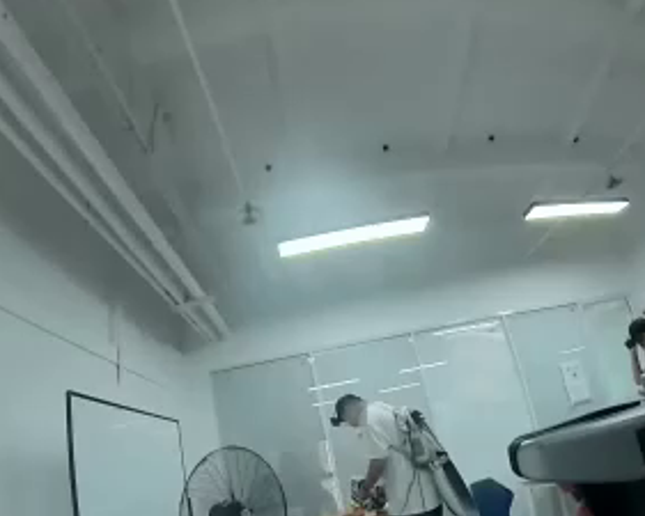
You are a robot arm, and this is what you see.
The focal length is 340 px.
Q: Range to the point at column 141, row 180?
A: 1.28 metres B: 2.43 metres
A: B
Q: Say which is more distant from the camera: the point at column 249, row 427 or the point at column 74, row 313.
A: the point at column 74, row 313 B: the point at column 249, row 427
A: B
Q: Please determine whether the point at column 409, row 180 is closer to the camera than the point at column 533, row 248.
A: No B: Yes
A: B
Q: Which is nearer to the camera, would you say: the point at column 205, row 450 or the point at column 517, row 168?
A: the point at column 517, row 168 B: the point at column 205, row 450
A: B
